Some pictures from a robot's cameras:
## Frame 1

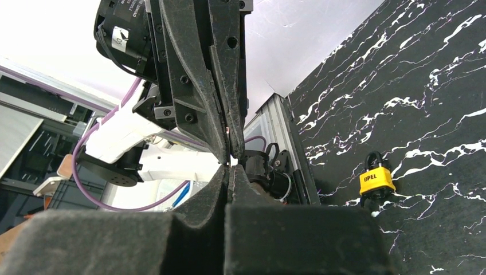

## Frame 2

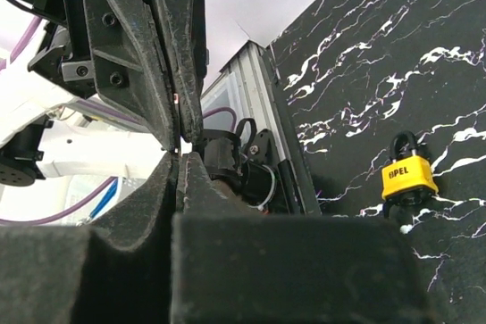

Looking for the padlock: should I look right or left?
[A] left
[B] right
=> B
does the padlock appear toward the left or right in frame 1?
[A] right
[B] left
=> A
